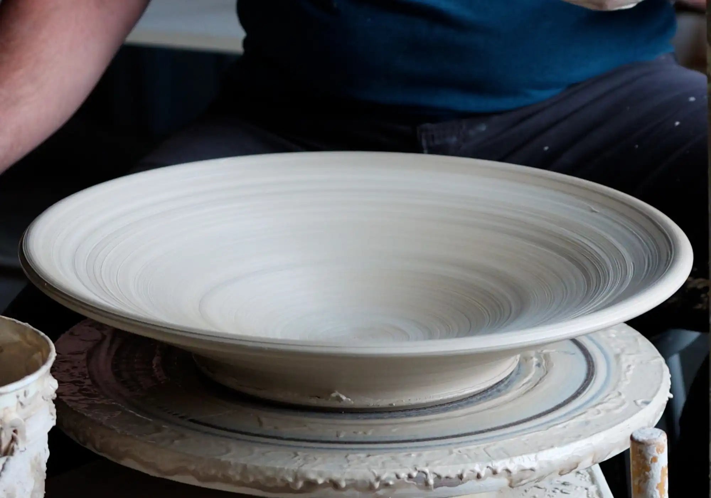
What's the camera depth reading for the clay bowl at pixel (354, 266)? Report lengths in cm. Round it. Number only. 87
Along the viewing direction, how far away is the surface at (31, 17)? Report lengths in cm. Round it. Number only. 108
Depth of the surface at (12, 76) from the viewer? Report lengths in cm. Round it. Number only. 102
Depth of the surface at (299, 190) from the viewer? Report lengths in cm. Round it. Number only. 91
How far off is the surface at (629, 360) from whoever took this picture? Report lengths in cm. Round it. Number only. 81
